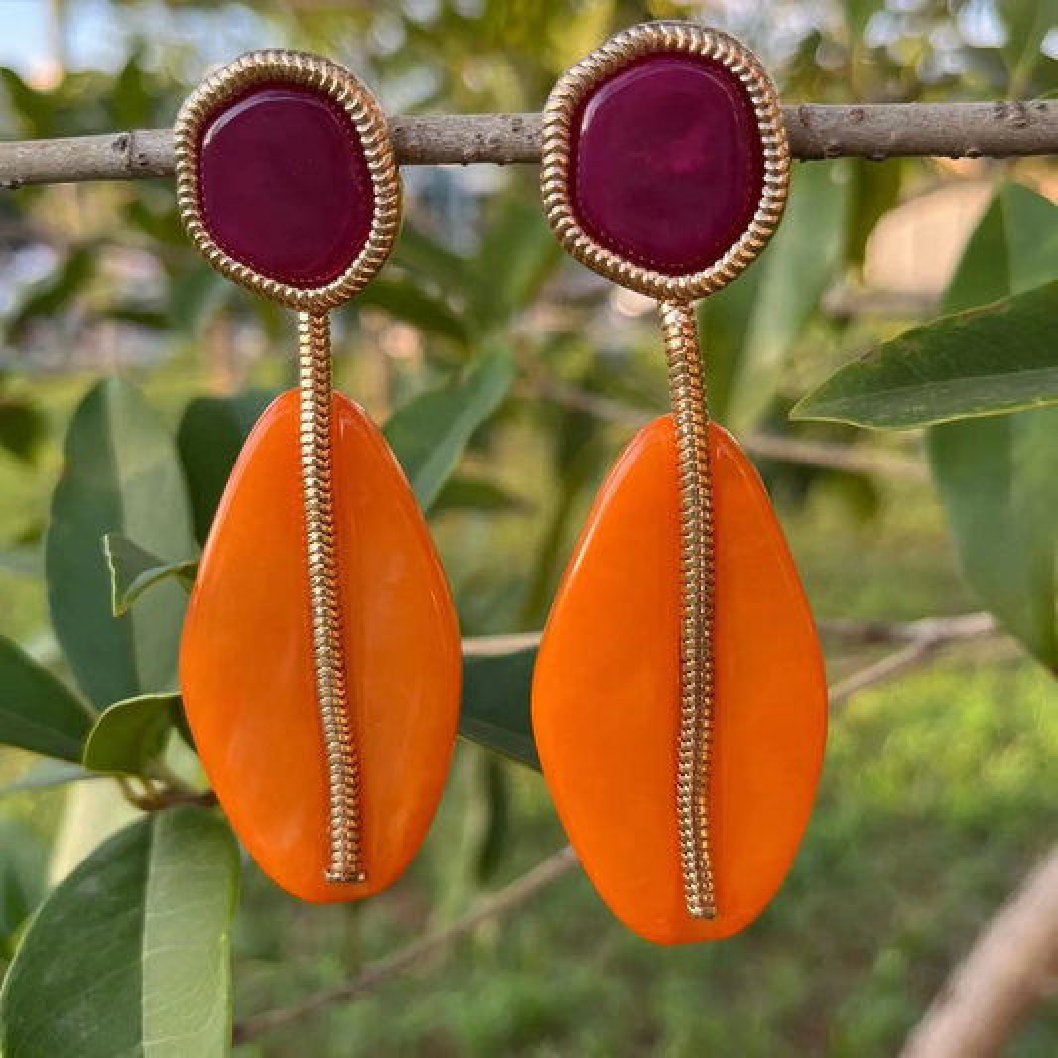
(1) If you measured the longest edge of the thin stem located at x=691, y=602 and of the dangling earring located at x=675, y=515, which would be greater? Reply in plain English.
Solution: The dangling earring.
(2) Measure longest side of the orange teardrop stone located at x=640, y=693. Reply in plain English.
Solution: Best guess, 5.0 cm.
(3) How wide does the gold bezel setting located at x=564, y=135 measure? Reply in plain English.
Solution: It's about 2.2 cm across.
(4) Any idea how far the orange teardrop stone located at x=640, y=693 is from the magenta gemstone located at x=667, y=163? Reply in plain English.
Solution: Around 5.0 cm, point to point.
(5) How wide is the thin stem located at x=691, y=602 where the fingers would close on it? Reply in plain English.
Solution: Approximately 0.3 cm.
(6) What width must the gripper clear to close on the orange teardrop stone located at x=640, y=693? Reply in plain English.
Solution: I'd say 2.8 cm.
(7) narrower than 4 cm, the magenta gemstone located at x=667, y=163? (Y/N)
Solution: Y
